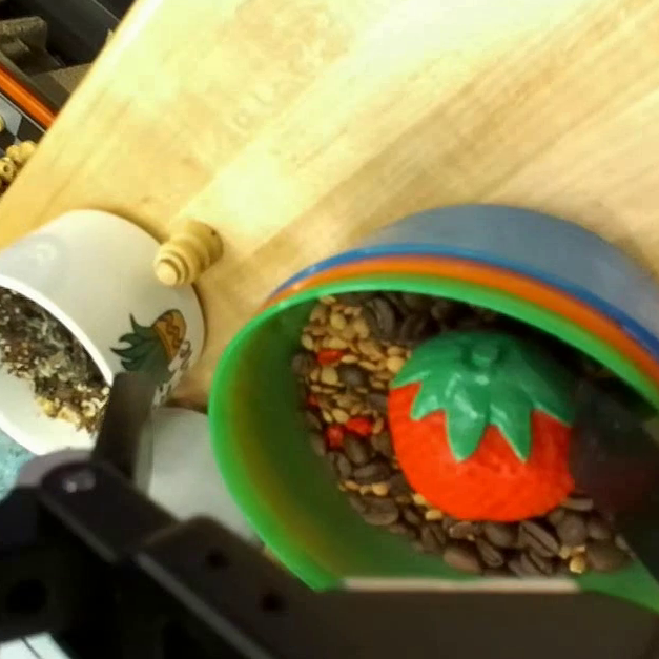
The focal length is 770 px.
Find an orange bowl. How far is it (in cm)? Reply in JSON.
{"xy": [462, 265], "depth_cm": 16.1}
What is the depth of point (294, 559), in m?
0.217
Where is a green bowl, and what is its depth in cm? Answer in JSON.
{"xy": [264, 455], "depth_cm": 22.7}
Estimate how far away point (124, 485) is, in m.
0.113
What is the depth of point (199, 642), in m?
0.083
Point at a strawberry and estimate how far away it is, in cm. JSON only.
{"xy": [484, 429], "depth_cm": 17.6}
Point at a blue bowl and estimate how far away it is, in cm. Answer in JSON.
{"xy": [515, 230], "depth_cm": 17.8}
